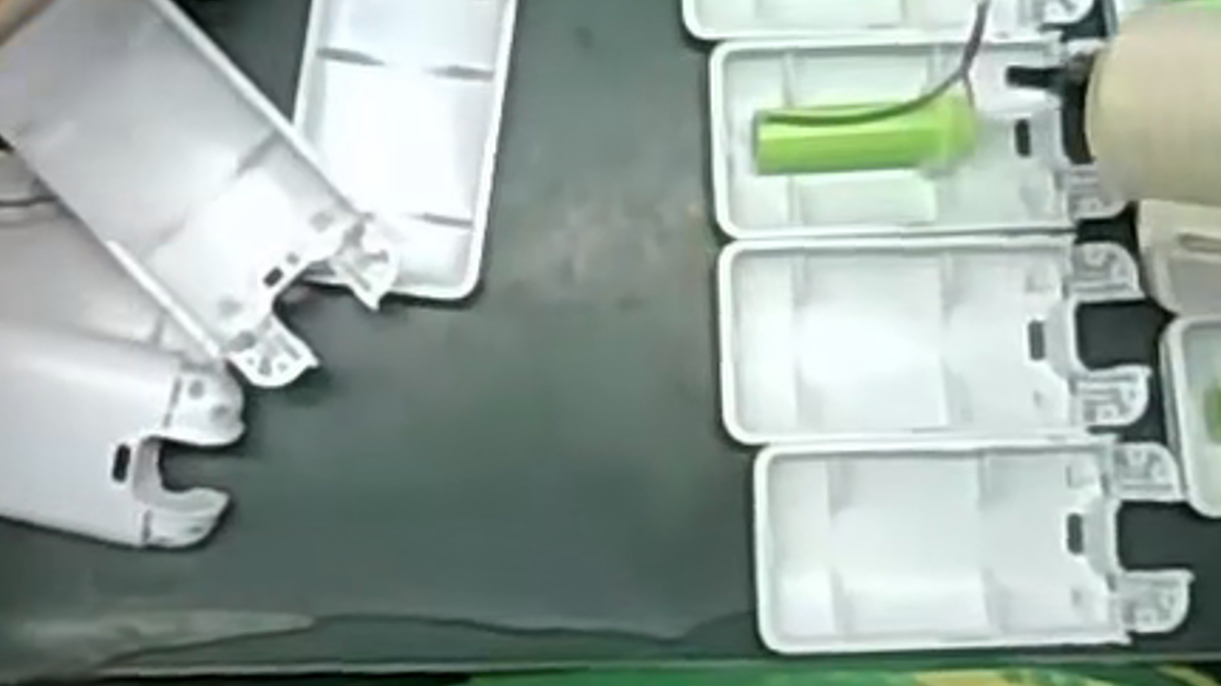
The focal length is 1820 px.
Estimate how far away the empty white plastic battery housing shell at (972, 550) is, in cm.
40.4
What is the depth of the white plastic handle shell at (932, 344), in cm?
40.9
